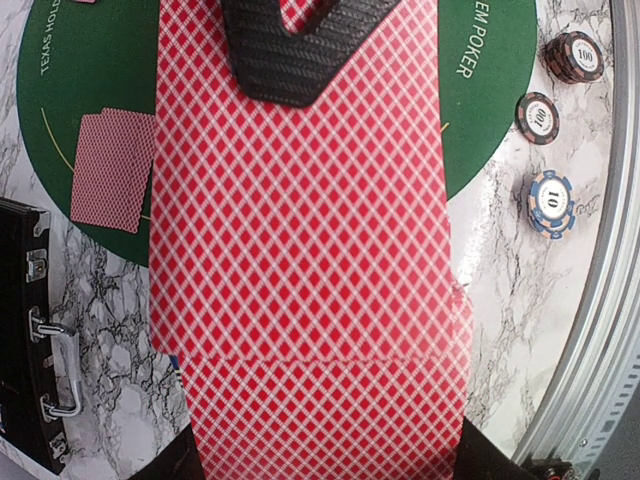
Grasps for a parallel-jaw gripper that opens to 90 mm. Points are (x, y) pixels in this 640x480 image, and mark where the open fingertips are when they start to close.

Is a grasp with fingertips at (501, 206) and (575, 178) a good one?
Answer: Yes

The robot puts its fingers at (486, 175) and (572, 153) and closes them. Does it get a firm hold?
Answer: No

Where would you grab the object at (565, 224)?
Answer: [[541, 252], [544, 157]]

